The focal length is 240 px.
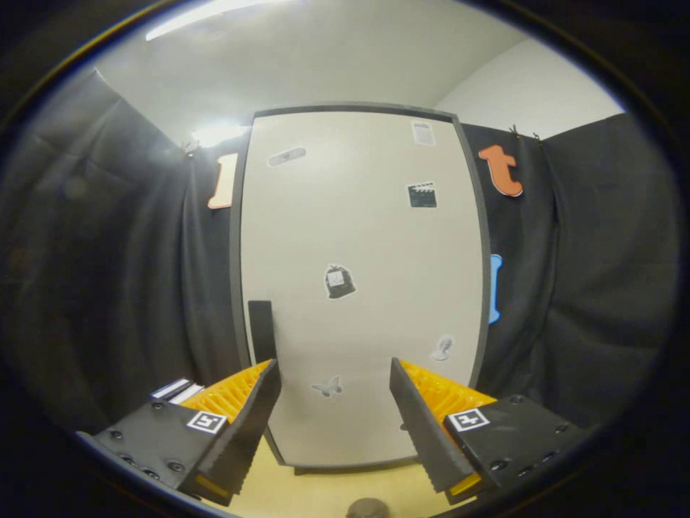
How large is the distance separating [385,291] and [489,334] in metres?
0.681

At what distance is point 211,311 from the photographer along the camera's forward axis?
846mm

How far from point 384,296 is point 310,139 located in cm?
28.2

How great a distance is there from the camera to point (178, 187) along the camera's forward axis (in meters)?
0.882

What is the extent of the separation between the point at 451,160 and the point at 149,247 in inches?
42.98

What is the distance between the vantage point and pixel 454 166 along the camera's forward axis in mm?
317

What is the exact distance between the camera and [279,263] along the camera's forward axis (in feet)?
0.984

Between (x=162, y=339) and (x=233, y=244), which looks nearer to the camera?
(x=233, y=244)

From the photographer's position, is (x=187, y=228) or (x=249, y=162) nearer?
(x=249, y=162)

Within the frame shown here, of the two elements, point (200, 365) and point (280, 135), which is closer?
point (280, 135)

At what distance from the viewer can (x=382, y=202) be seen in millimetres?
309

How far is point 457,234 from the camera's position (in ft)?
1.015

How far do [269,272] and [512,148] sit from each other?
1041mm

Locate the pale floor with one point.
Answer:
[321,493]

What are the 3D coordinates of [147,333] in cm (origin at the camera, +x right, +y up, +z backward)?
(-83.8, -35.0, -68.4)

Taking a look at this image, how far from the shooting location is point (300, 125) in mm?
313

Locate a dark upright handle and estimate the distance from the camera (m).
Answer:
[261, 329], 0.277 m

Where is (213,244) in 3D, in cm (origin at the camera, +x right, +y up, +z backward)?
(-55.3, 7.7, -88.7)

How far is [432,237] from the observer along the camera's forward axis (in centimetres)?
30.8
